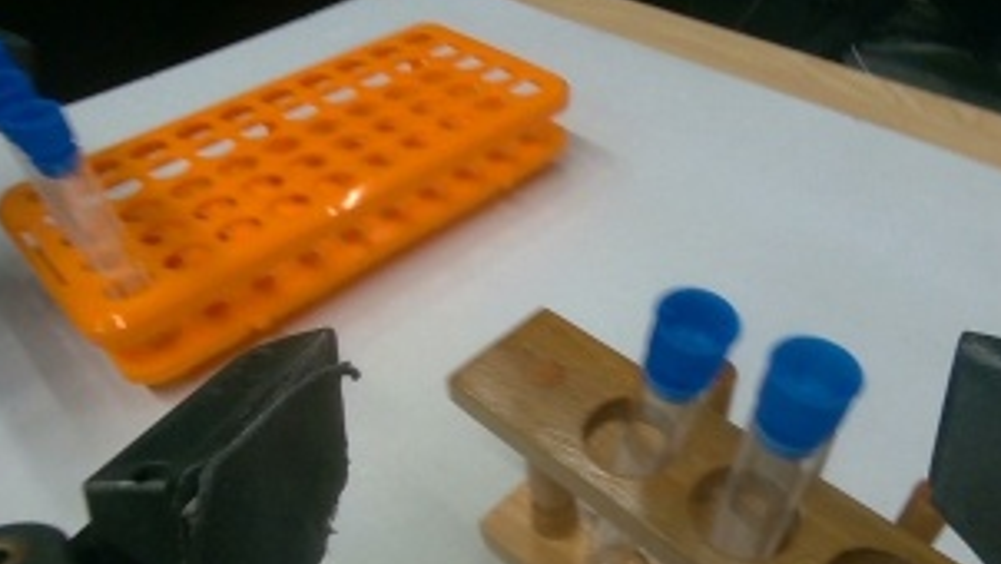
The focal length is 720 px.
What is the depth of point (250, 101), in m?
0.363
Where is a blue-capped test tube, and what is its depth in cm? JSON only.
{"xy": [697, 330], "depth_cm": 13.8}
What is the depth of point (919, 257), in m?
0.332
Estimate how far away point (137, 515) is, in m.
0.059
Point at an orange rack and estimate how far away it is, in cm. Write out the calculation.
Pixel: (299, 180)
Edge pixels: (58, 298), (564, 84)
Span in pixels = √((564 − 58)² + (298 − 84)²) = 549 px
Physical span ≈ 23.8 cm
Distance from the camera = focal length × physical span ÷ span in pixels = 720 × 23.8 ÷ 549 = 31.2 cm
